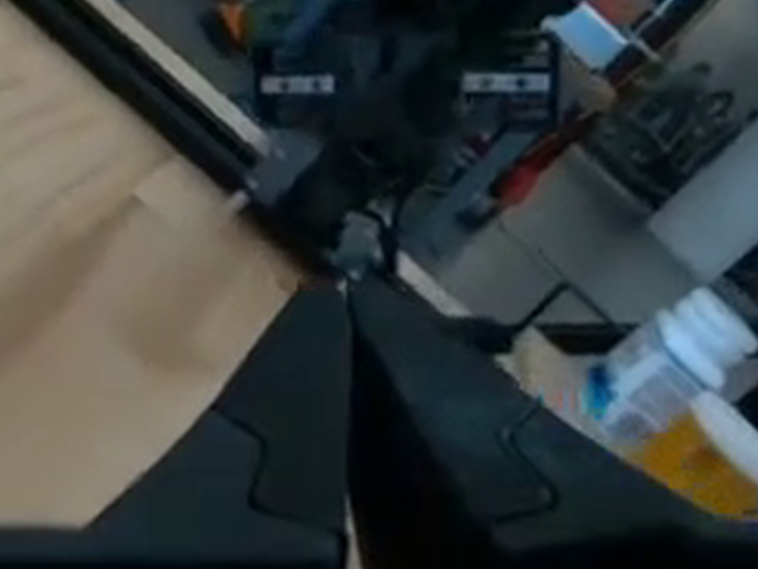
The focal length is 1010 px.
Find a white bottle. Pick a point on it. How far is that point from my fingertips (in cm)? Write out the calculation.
Where the fingertips would meet: at (347, 338), depth ≈ 11.0 cm
White bottle: at (669, 360), depth ≈ 48.3 cm
Forward = object depth - fingertip depth = 48.3 - 11.0 = 37.3 cm
Right of the fingertips ≈ 19.1 cm
Down from the fingertips ≈ 7.6 cm
Distance = √(forward² + right² + down²) = √(37.3² + 19.1² + 7.6²) = 42.6 cm
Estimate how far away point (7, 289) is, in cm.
53.3
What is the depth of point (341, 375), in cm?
8.2
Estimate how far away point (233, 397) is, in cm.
7.7
